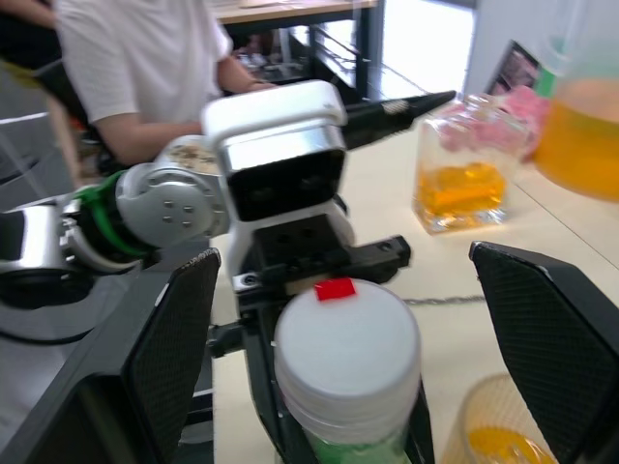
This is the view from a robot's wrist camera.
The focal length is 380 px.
what depth is point (138, 99) at

approx. 89.9 centimeters

Between point (515, 103) and point (536, 372), which is at greater depth?

point (515, 103)

What's the range from the camera to point (403, 217)?

approx. 45.4 centimeters

Straight-line distance, point (147, 48) to point (536, 372)?

approx. 99.3 centimeters

I'm wondering how far point (313, 391) is from point (138, 99).

approx. 97.6 centimeters

When you look at this photo, can you tell me which of the two, point (490, 278) or point (147, 48), is positioned farther away from the camera that took it?

point (147, 48)

